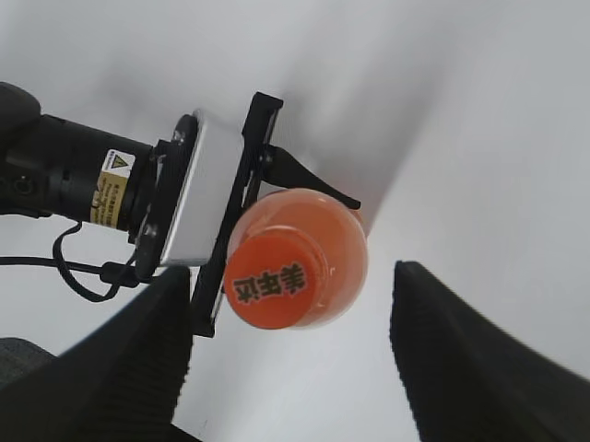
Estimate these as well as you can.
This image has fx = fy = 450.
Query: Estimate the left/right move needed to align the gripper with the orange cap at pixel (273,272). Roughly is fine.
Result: Left: 5 mm.
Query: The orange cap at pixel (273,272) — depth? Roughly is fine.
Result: Roughly 134 mm.
